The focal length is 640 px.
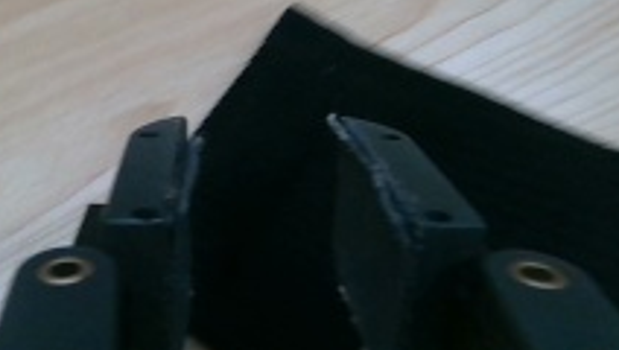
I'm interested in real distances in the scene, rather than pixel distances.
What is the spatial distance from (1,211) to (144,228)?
0.298 feet

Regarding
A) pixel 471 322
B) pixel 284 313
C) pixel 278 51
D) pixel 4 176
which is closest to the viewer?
pixel 471 322

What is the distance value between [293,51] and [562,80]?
70mm

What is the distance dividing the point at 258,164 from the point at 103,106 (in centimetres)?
4.9

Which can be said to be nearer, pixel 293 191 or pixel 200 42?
pixel 293 191

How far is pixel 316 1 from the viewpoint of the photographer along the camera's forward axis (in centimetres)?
18.4

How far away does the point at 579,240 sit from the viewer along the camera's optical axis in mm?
137

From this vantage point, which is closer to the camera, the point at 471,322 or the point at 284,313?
the point at 471,322

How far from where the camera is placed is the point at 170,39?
0.174 metres

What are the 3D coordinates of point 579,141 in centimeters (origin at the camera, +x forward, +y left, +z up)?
(16.0, -6.2, 0.8)

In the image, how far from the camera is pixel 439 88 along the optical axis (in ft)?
0.548

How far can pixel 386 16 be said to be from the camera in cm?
18.3

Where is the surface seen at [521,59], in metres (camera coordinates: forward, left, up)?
(0.178, -0.055, 0.031)

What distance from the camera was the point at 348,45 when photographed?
6.85 inches

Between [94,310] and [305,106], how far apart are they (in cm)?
10.3

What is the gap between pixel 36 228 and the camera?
14.2 cm

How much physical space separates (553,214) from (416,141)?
32mm

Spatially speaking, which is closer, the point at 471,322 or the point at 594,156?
the point at 471,322

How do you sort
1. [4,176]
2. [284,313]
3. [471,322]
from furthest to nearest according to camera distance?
1. [4,176]
2. [284,313]
3. [471,322]

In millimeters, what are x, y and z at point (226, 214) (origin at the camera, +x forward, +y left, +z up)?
(134, 18, -8)

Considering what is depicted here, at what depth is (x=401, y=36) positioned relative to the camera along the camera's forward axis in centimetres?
18.0

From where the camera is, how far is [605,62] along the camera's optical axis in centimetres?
18.0

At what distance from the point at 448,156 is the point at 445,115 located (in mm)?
14
